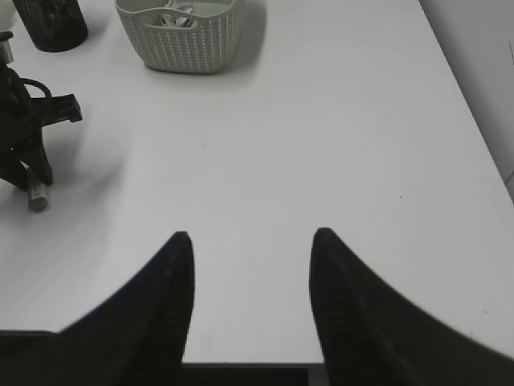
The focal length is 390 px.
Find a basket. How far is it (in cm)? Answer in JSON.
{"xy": [198, 48], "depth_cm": 48.5}
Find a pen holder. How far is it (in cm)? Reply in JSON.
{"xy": [54, 23], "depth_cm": 54.0}
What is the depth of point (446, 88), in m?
0.50
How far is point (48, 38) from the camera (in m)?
0.55
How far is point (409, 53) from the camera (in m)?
0.55
